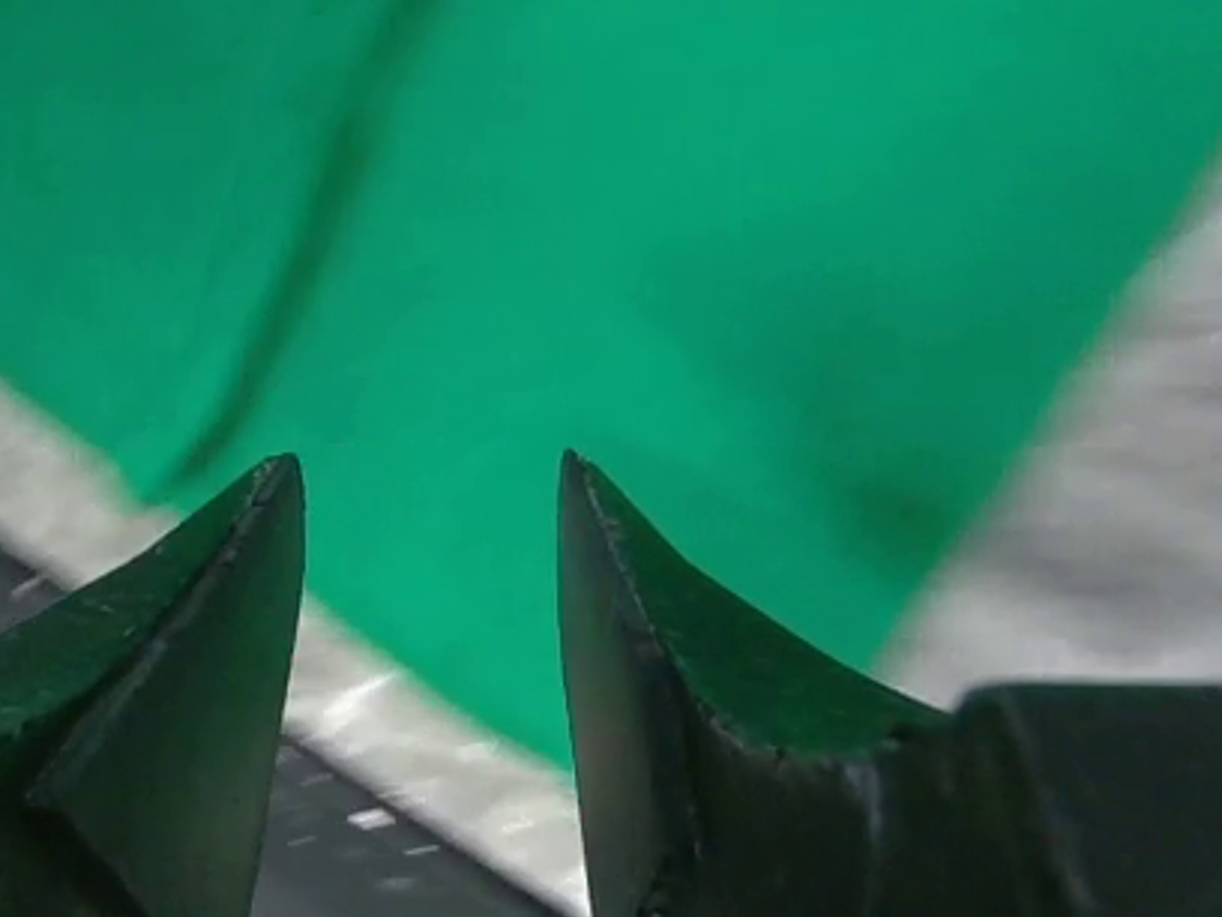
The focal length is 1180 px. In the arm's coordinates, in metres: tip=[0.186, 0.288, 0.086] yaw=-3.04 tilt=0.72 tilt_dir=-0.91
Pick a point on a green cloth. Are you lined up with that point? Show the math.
Green cloth: pixel (687, 58)
Where the gripper would land, going straight down: (614, 344)
Gap right in the picture: about 0.011 m
Gap up in the picture: about 0.050 m
Picture right, in the arm's axes = (cos(yaw), sin(yaw)) = (cos(-3.04), sin(-3.04)) = (-0.995, -0.101)
Picture up, in the arm's axes = (-sin(yaw), cos(yaw)) = (0.101, -0.995)
Move = gap right * picture right + gap up * picture up = 0.011 * (-0.995, -0.101) + 0.050 * (0.101, -0.995) = (-0.006, -0.051) m
Target = tip + move = (0.186, 0.288) + (-0.006, -0.051) = (0.180, 0.237) m
Length of the move = sqrt((-0.006)^2 + (-0.051)^2) = 0.051 m
Lined up (within 0.02 m)? 0.051 >= 0.02, so no
